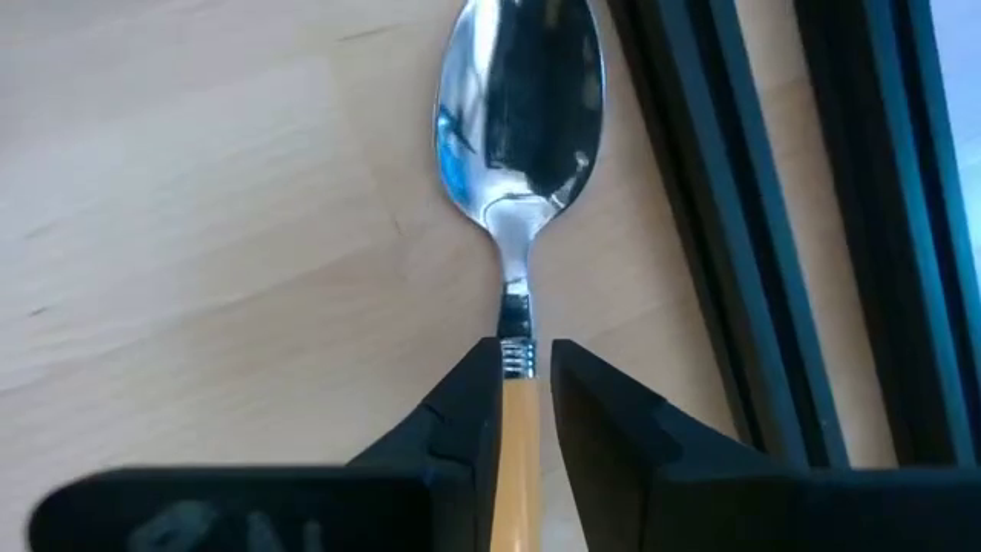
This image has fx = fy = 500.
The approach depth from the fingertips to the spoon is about 4.0 centimetres.
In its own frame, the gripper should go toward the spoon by 0.2 centimetres left and 5.6 centimetres up.
